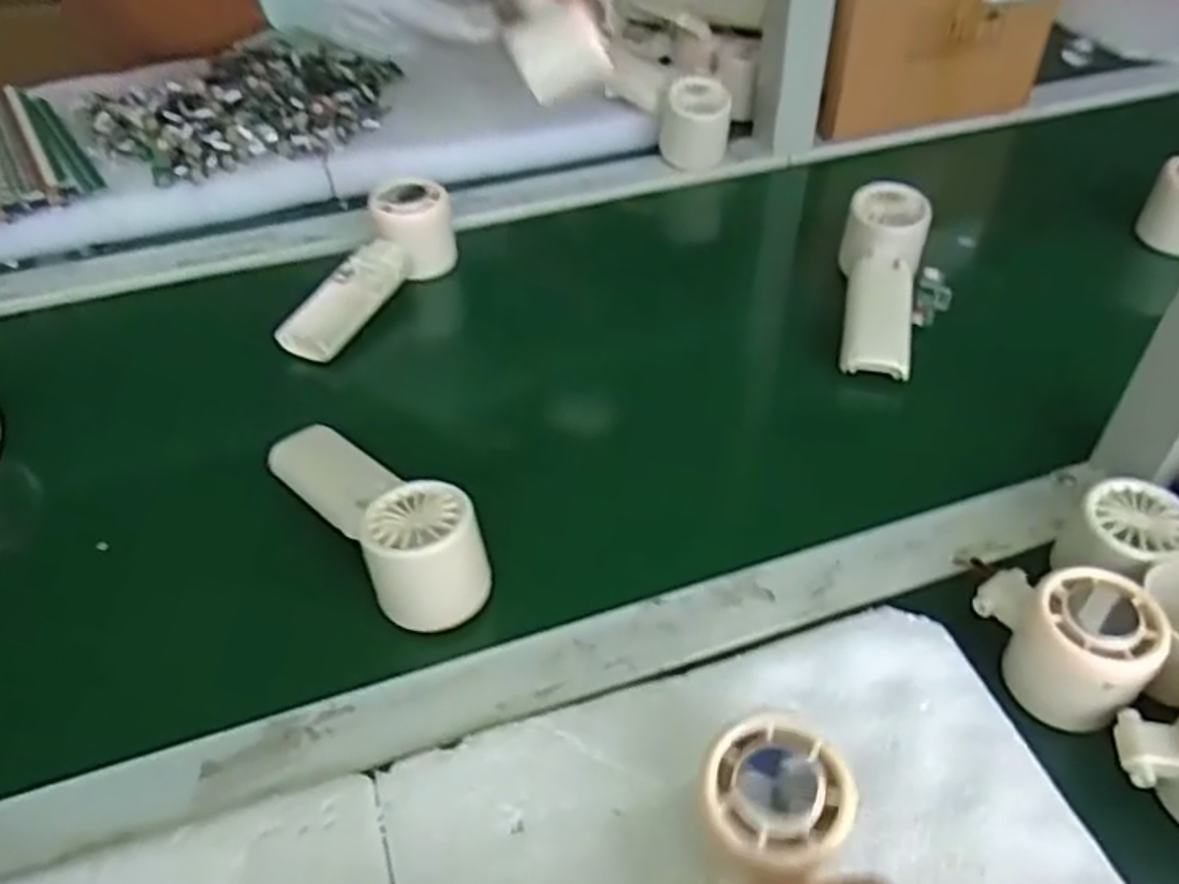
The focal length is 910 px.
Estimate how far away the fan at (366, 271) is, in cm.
63.8
